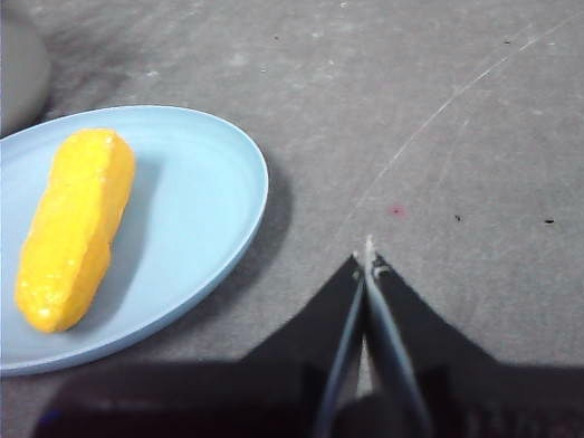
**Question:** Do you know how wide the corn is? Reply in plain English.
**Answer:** About 0.039m.

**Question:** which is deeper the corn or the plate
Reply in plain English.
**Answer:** The plate lies farther out.

